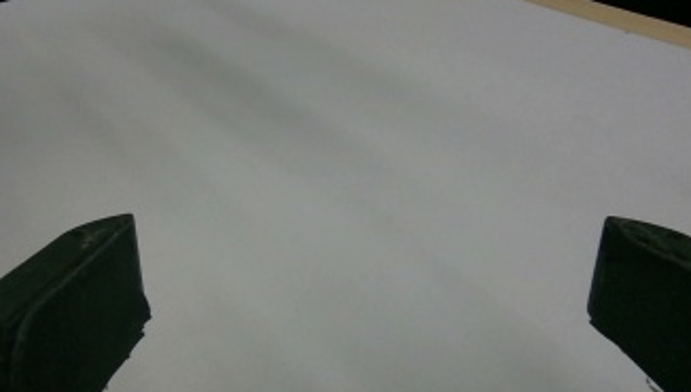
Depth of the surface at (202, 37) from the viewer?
346mm
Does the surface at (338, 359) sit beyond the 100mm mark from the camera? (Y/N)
Y
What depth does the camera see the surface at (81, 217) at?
211mm
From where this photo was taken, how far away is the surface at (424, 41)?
343mm
